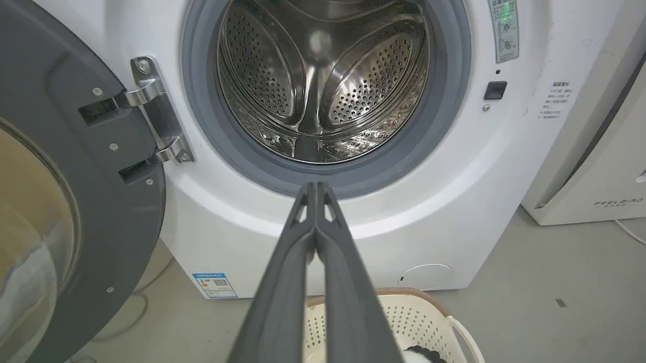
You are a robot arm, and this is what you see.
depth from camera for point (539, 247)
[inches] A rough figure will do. approx. 26 inches
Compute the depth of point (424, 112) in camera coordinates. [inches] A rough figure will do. approx. 14 inches
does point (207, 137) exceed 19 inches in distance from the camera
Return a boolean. false
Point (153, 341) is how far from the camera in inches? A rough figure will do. approx. 21 inches
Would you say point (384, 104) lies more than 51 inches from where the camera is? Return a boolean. false
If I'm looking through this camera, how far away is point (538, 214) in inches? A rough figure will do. approx. 28 inches
